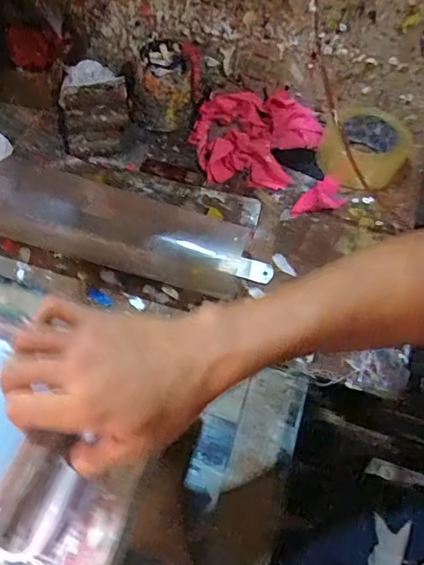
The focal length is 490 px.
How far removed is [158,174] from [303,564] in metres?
0.473

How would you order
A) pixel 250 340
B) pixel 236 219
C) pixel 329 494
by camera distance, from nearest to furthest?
1. pixel 250 340
2. pixel 329 494
3. pixel 236 219

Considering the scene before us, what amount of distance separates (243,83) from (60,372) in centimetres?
55.8

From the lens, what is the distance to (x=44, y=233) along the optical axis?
54.1cm

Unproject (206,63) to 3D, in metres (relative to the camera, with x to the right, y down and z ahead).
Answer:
(-0.011, -0.318, 0.705)

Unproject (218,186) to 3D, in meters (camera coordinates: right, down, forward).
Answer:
(0.005, -0.130, 0.659)

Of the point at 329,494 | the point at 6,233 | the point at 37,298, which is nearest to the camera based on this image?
the point at 37,298

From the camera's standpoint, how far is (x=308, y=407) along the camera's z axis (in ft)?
1.713

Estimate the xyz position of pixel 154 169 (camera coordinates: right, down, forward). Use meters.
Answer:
(-0.082, -0.156, 0.667)

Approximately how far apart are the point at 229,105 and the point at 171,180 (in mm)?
135

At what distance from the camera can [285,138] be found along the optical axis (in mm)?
694

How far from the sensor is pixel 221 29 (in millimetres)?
660

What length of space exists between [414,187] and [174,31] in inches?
15.35

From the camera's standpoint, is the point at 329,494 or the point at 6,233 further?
the point at 6,233

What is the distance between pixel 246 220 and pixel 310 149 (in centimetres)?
15.2

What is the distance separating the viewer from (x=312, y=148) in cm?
70.0

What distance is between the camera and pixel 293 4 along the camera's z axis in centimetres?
61.8

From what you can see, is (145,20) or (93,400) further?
(145,20)

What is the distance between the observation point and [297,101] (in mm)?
713

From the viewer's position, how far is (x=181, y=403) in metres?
0.300

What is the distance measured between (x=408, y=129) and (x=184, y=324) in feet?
1.820

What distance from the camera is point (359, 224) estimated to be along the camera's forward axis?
2.130 ft

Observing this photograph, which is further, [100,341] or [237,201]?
[237,201]
